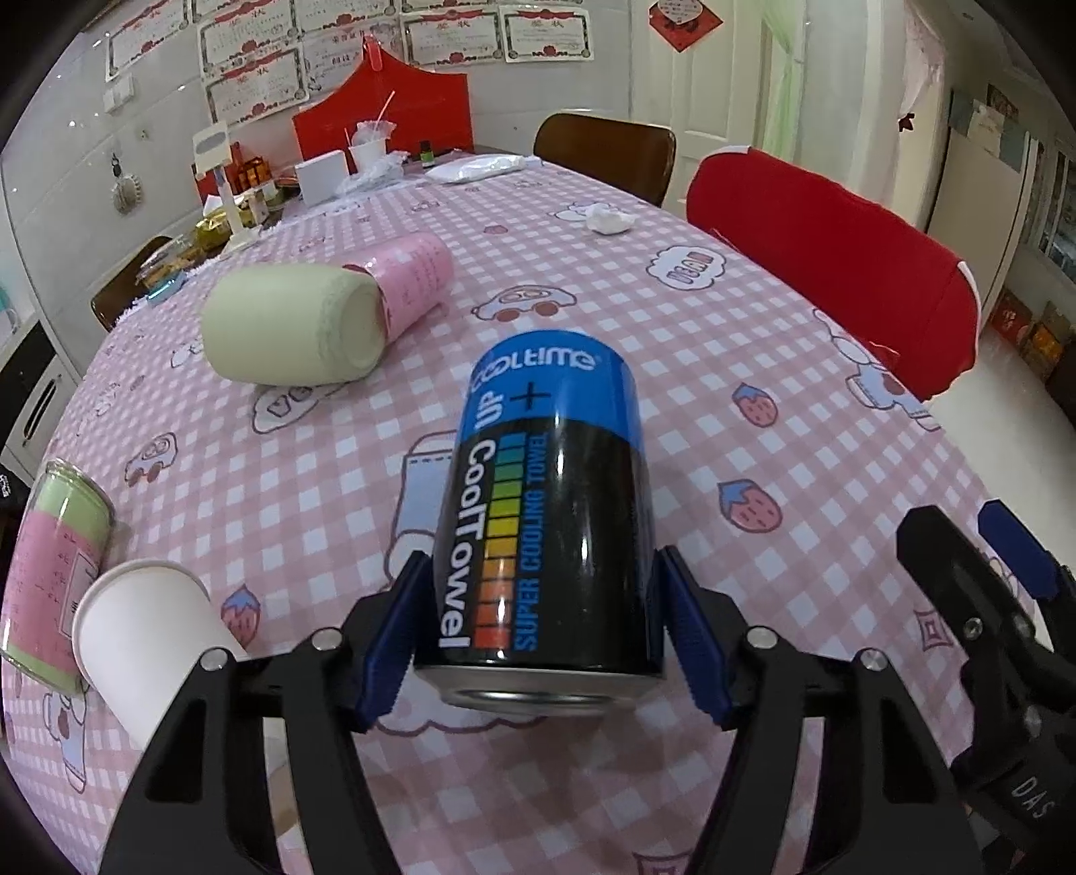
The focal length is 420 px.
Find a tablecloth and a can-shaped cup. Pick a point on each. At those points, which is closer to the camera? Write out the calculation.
Tablecloth: pixel (605, 283), depth: about 28.6 cm
Can-shaped cup: pixel (547, 511), depth: about 9.4 cm
Compare the depths: 9.4 < 28.6
Answer: can-shaped cup
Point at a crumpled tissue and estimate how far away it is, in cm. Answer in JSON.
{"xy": [608, 219], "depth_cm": 33.9}
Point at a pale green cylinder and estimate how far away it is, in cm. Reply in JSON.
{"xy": [292, 326], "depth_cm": 17.8}
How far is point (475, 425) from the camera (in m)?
0.118
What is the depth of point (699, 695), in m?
0.072
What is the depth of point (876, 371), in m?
0.219
